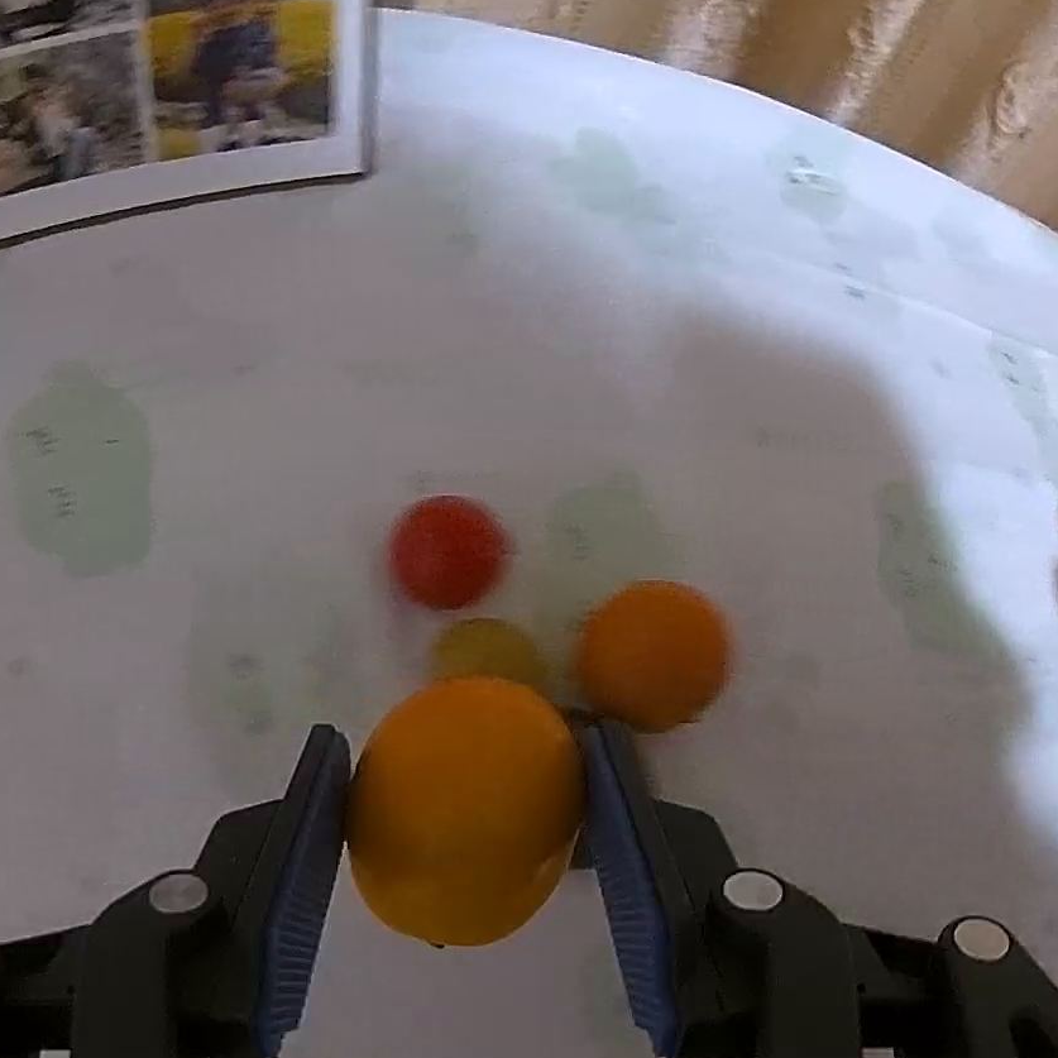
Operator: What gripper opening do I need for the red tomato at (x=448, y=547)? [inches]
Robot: I'd estimate 1.2 inches.
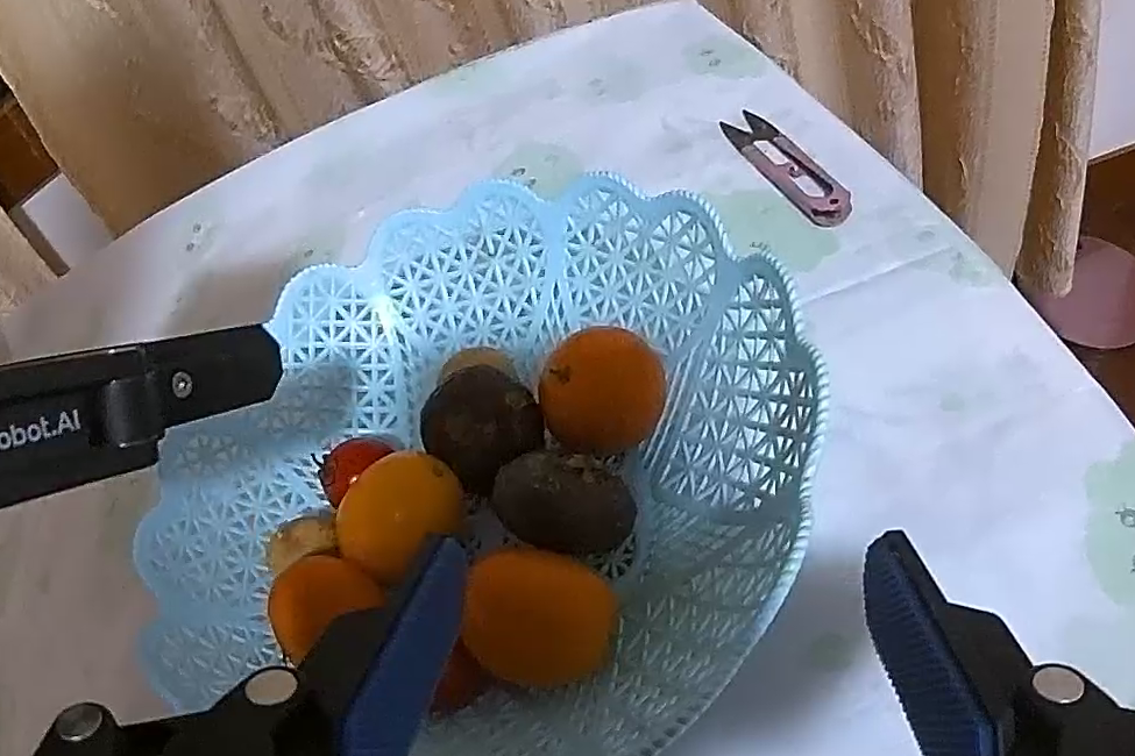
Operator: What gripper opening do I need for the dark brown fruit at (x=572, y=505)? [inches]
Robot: I'd estimate 1.0 inches.
